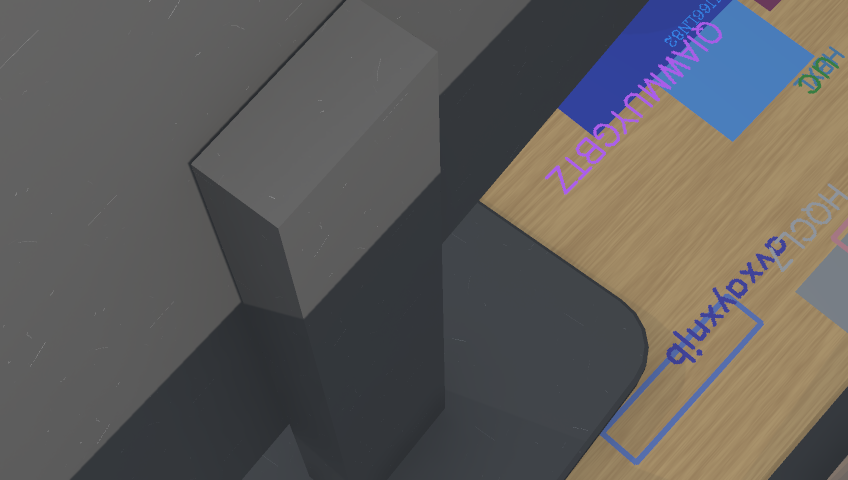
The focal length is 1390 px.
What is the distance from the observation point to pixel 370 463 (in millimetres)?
505

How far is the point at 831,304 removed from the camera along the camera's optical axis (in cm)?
58.4

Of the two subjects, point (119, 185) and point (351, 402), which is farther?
point (351, 402)

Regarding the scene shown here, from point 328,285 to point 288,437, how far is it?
0.730 ft

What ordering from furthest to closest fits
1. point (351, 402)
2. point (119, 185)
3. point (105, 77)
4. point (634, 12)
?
point (634, 12), point (351, 402), point (119, 185), point (105, 77)

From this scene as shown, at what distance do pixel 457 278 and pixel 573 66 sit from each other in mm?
110

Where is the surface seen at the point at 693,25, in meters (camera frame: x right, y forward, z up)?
(0.124, 0.641, 0.099)

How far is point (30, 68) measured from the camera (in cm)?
23.4

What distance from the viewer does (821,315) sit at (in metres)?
0.582

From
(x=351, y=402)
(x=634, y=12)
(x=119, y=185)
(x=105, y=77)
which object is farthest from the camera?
(x=634, y=12)

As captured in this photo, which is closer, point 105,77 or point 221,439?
point 105,77

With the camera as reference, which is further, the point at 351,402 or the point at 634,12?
the point at 634,12

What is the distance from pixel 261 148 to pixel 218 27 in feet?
0.109

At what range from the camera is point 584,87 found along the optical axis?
62.9 centimetres

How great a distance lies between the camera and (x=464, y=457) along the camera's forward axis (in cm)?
55.0

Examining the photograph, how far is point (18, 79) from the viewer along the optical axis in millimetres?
233

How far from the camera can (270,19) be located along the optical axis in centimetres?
29.6

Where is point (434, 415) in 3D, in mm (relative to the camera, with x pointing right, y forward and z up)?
(4, 550, -69)

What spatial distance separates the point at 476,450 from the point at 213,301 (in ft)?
0.702

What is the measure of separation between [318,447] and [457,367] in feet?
0.332

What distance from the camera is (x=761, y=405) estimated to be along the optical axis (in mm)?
567

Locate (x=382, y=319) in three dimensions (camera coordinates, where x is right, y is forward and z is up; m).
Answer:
(-0.012, 0.404, -0.023)

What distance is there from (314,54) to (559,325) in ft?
0.927
